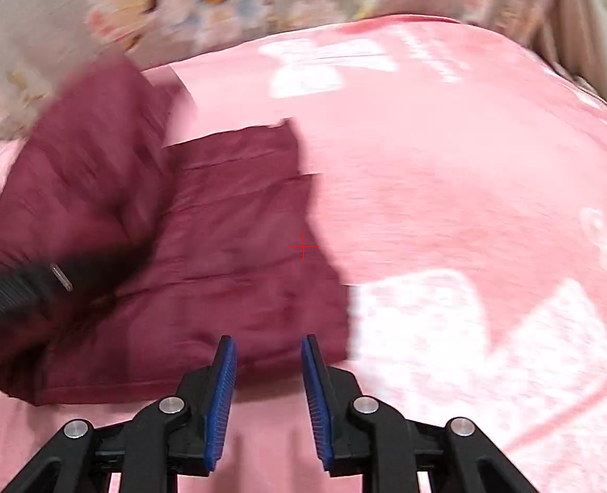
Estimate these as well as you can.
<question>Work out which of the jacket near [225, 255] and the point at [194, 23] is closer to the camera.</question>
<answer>the jacket near [225, 255]</answer>
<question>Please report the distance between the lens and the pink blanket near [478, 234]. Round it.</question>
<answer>approximately 24 cm</answer>
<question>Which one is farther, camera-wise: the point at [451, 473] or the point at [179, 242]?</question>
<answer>the point at [179, 242]</answer>
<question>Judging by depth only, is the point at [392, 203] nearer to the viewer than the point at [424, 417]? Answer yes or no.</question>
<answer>no</answer>
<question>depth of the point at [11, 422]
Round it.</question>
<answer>approximately 16 cm</answer>
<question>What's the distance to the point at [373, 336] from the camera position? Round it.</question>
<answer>approximately 20 cm</answer>
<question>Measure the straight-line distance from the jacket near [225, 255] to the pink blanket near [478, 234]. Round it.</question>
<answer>approximately 20 cm</answer>
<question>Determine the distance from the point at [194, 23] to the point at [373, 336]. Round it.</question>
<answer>approximately 67 cm</answer>
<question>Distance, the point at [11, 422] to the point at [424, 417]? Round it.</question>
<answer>approximately 33 cm</answer>
